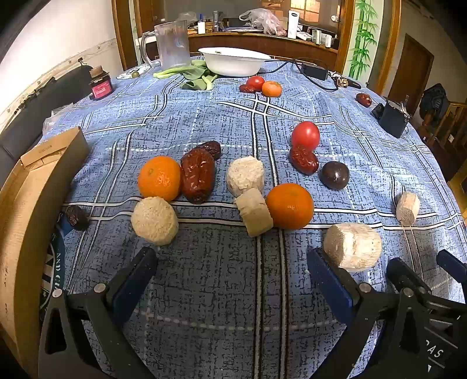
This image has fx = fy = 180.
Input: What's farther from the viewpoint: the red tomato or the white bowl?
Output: white bowl
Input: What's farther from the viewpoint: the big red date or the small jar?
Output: small jar
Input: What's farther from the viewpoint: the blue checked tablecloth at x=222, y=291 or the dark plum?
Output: dark plum
